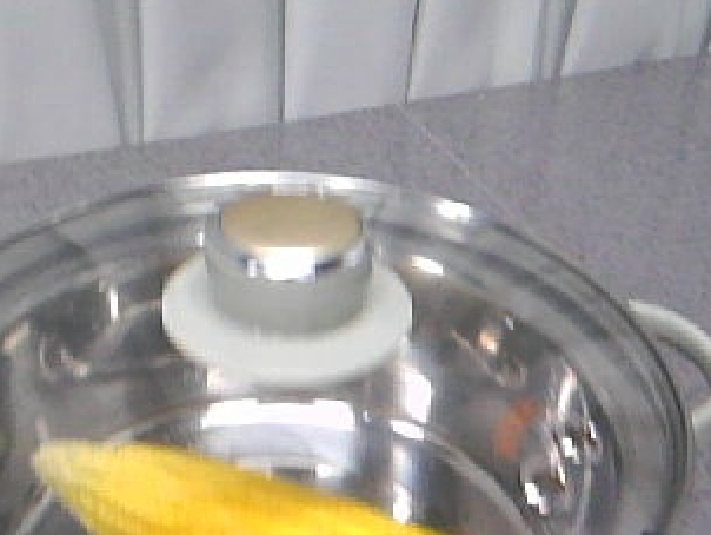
Please report the distance between the lens and the pot. Use centimetres.
Answer: 31.5 centimeters
width of the round lid knob at <288, 255>, in centimetres?
Answer: 4.2 centimeters
Work out how far the round lid knob at <288, 255> is from the pot at <356, 338>. Use centimetres.
Answer: 3.2 centimeters
What's the depth to the round lid knob at <288, 255>, in centimetres?
Answer: 29.6 centimeters
